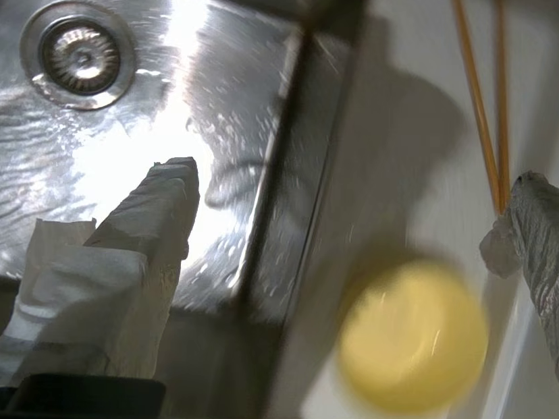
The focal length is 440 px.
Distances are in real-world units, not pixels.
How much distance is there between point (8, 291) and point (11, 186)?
11.3 centimetres

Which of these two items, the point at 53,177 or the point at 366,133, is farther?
the point at 53,177

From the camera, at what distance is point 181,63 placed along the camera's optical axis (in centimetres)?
51.3

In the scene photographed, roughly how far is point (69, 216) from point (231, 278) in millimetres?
194

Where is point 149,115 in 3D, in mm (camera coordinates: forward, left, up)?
(513, 148, 109)

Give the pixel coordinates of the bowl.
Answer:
(413, 337)

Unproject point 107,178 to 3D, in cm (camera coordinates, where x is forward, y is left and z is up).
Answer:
(51.0, 19.3, 3.5)

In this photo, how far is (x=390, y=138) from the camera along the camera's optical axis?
0.333m

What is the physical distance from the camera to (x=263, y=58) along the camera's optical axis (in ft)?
1.713

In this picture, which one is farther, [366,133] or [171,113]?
[171,113]

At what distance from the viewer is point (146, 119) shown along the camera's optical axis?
0.513 metres

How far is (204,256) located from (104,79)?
0.230 meters

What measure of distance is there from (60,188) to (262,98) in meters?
0.250

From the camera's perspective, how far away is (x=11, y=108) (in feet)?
1.625

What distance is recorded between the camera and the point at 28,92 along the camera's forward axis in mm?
497

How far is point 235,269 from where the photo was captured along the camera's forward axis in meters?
0.528

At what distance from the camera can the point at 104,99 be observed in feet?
1.661
